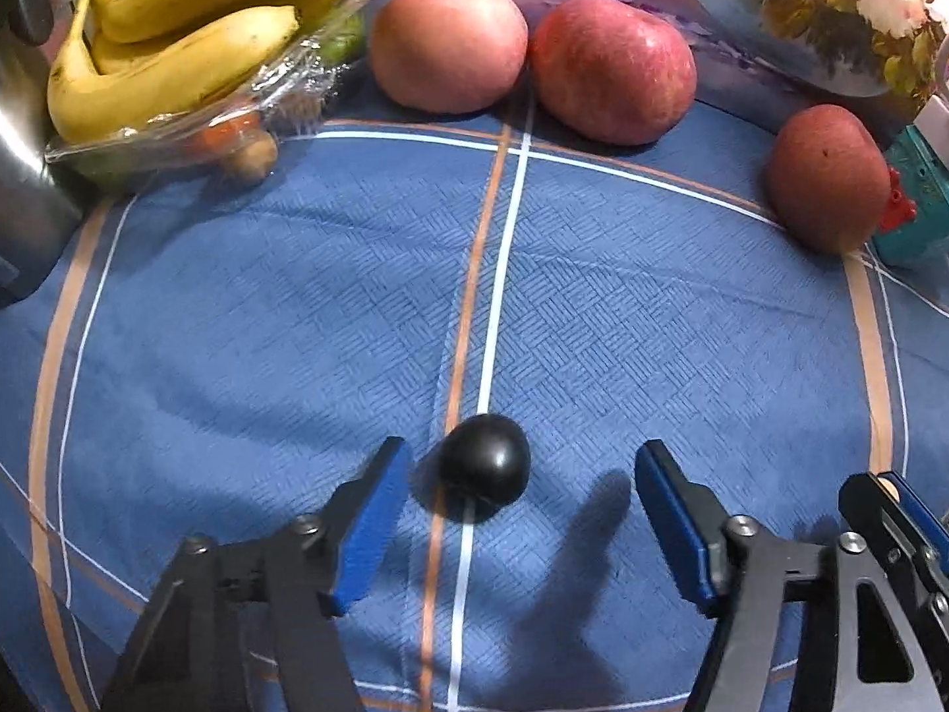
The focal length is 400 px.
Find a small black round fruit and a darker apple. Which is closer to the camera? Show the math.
Small black round fruit: at (486, 467), depth ≈ 10.7 cm
Darker apple: at (824, 182), depth ≈ 14.2 cm
Compare the depths: 10.7 < 14.2
Closer: small black round fruit
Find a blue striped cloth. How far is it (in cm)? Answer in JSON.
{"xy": [316, 300], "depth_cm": 13.3}
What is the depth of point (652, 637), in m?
0.112
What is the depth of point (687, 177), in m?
0.177
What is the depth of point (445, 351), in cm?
13.5
